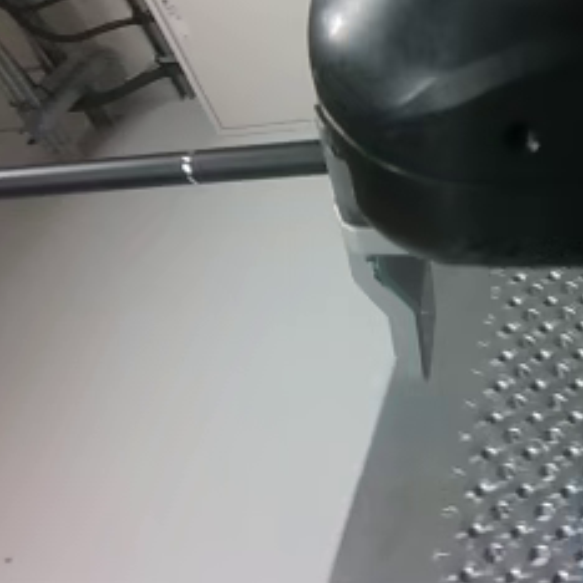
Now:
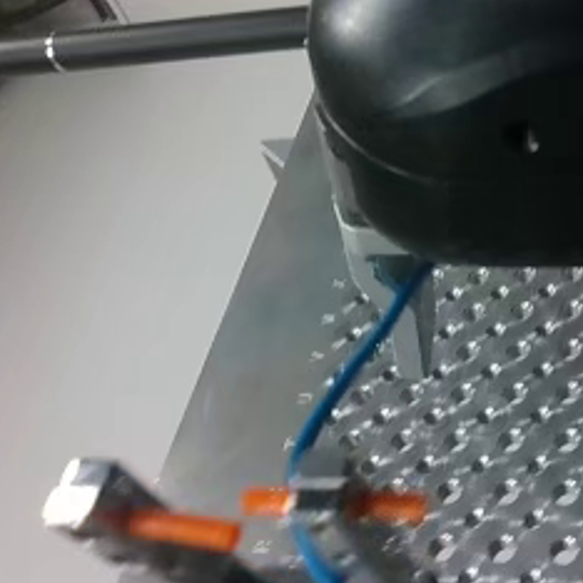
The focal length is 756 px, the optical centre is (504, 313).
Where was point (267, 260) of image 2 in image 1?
[408, 380]
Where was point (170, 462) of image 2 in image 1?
[339, 564]
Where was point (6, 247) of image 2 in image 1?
[90, 316]
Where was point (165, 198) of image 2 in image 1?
[239, 270]
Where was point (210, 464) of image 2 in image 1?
[377, 569]
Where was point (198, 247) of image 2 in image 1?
[270, 318]
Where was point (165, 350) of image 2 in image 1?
[239, 417]
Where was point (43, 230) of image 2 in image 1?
[125, 300]
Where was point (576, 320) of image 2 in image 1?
out of view
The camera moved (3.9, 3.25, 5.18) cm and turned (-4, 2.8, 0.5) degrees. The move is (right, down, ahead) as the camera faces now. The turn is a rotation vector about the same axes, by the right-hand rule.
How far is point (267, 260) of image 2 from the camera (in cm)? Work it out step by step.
In image 1: (408, 380)
Lens distortion: small
With the camera's turn undone = (408, 380) rotated by (4, -2.8, -0.5) degrees = (371, 328)
Disparity in x = 371 - 267 = 104 px
Pixels from centre = 371 - 504 = -133 px
Depth = (focal length * move right - pixels from centre * move ahead) / disparity = (756 * 3.9 - (-133) * 5.18) / 104 = (2948.4 - (-688.94)) / 104 = 3637.34 / 104 = 35.0 cm
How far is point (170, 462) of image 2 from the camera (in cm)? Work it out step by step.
In image 1: (339, 564)
Lens distortion: small
With the camera's turn undone = (339, 564) rotated by (4, -2.8, -0.5) degrees = (306, 511)
Disparity in x = 306 - 170 = 136 px
Pixels from centre = 306 - 504 = -198 px
Depth = (focal length * move right - pixels from centre * move ahead) / disparity = (756 * 3.9 - (-198) * 5.18) / 136 = (2948.4 - (-1025.64)) / 136 = 3974.04 / 136 = 29.2 cm
